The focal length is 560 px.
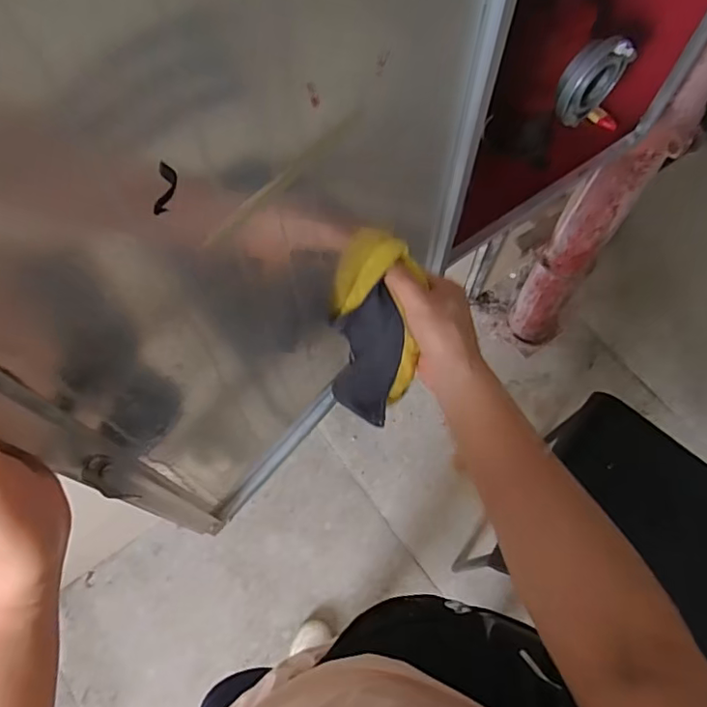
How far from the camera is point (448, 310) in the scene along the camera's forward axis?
43.4cm

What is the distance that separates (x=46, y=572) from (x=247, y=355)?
1338 millimetres

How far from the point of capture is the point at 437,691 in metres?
0.376

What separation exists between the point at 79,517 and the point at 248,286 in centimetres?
71.3

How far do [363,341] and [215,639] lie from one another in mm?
1075

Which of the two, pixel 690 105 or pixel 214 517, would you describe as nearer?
pixel 214 517

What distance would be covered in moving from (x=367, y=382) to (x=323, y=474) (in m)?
0.997

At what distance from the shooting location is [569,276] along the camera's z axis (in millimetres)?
1269

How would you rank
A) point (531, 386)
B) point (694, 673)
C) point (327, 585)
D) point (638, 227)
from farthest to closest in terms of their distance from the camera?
point (638, 227) > point (531, 386) > point (327, 585) > point (694, 673)

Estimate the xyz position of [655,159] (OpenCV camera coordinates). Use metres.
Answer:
(0.498, -0.319, 0.915)

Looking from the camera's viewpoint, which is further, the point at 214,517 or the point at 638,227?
the point at 638,227

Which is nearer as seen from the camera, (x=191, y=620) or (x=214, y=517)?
(x=214, y=517)

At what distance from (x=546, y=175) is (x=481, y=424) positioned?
20.93 inches

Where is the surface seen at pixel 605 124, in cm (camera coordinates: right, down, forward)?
(36.8, -33.5, 81.4)

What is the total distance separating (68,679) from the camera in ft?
4.306

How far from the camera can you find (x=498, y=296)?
1.629 m

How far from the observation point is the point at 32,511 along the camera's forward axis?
0.232 m

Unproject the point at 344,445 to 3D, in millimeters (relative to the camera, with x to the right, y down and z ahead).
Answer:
(-24, 242, 1465)

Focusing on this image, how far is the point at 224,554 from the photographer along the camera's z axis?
1.341m

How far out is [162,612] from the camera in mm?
1304

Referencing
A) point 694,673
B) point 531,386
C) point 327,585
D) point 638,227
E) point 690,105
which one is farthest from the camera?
point 638,227

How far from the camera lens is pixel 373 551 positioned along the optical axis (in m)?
1.355

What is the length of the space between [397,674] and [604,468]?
2.521ft
